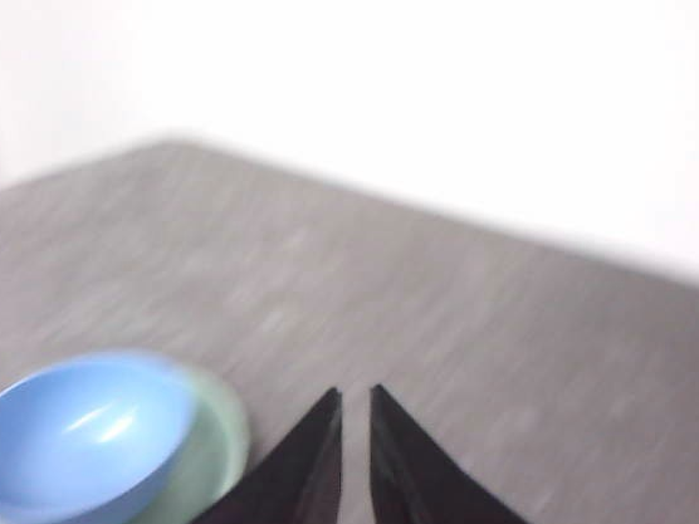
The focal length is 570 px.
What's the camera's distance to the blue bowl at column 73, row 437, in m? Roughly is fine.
0.40 m.
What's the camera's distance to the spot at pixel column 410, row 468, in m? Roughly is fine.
0.09 m.
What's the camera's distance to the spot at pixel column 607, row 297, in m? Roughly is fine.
0.62 m.
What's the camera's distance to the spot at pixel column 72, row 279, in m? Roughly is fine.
0.61 m.
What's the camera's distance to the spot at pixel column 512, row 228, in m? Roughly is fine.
0.75 m.
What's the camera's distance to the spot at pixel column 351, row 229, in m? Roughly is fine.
0.74 m.
